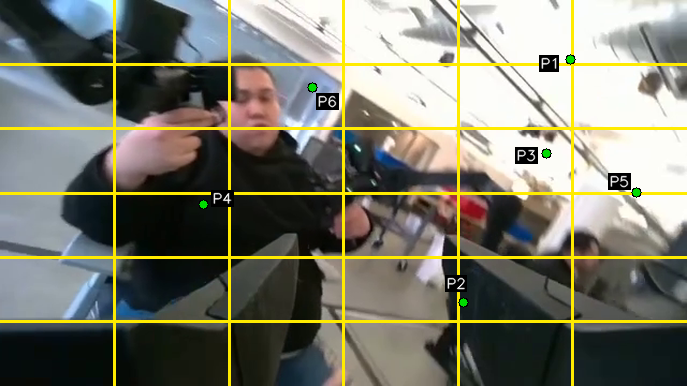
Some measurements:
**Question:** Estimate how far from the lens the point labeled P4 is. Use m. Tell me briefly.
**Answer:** About 0.58 meters.

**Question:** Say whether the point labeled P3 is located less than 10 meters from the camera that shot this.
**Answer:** Yes

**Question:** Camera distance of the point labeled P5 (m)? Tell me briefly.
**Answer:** Estimated at 4.44 meters.

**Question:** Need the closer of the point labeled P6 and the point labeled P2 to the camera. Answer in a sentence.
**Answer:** That's the point labeled P2.

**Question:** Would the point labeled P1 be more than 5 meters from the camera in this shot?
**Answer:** No

